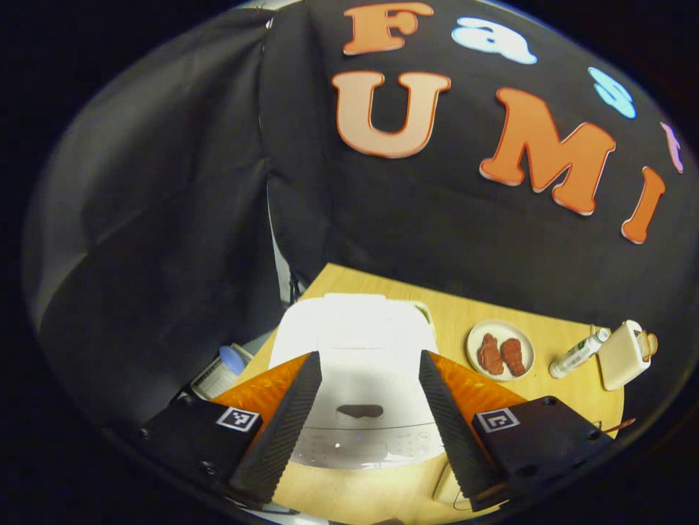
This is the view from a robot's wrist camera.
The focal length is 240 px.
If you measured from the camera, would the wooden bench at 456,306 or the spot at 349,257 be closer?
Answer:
The wooden bench at 456,306.
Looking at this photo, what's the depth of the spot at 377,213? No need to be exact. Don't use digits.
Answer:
Seventy centimetres.
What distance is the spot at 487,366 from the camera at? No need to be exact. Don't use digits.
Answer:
Forty centimetres.
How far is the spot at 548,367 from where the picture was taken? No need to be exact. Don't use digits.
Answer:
Thirty-eight centimetres.
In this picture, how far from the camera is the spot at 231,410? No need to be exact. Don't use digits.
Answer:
Seven centimetres.
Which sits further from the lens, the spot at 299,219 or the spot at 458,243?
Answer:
The spot at 299,219.
